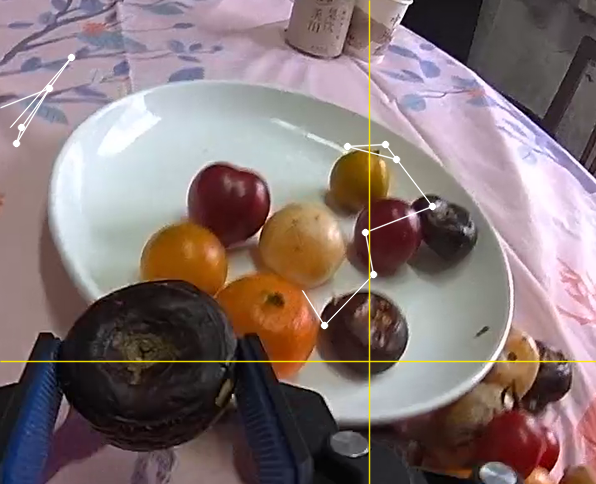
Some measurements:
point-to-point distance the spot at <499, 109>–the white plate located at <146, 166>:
16.6 inches
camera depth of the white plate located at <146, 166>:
11.2 inches
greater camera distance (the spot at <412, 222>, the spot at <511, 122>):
The spot at <511, 122>
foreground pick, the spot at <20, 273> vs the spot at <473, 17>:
The spot at <20, 273>
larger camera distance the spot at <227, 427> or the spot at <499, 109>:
The spot at <499, 109>
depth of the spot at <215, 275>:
8.2 inches
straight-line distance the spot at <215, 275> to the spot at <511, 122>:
17.4 inches
